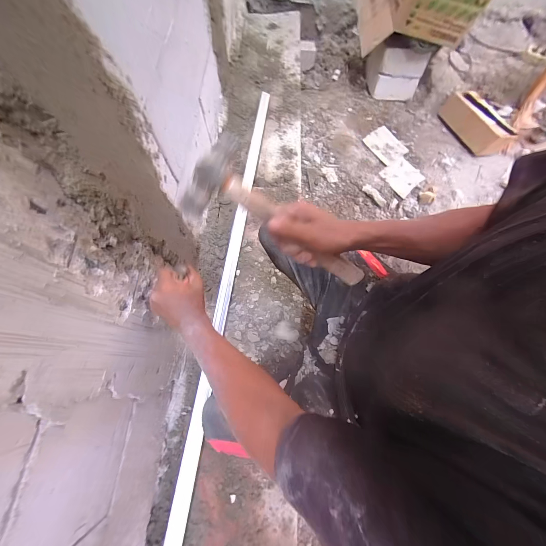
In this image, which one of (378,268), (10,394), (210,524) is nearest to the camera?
(10,394)

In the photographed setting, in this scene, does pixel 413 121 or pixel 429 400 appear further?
pixel 413 121

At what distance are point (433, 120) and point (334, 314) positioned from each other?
119.7cm

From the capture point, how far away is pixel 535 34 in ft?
4.15

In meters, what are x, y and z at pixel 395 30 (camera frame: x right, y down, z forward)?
(0.458, -0.903, 0.906)

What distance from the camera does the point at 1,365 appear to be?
21.5 centimetres

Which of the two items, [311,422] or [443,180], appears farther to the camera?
[443,180]

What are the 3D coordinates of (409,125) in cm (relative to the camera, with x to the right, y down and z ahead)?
(63.6, -69.0, 113.5)

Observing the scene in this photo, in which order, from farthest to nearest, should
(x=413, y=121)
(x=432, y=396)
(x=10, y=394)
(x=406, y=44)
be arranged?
(x=413, y=121), (x=406, y=44), (x=10, y=394), (x=432, y=396)

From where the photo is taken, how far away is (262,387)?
1.085 ft

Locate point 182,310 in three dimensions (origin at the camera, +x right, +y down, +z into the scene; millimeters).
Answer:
(-156, 65, 419)

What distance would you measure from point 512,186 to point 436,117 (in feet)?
3.70

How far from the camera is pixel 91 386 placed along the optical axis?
325 mm

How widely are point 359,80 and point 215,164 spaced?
51.77 inches

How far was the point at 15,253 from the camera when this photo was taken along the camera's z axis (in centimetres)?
22.2

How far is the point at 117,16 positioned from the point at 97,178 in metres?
0.29

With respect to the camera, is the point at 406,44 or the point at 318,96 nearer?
the point at 406,44

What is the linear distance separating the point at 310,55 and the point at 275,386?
1.66 metres

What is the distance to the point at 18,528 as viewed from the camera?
0.25m

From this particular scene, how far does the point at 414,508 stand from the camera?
0.480 ft

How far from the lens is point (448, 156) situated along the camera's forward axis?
3.574ft

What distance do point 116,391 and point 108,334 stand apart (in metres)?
0.10

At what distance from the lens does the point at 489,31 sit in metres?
1.25
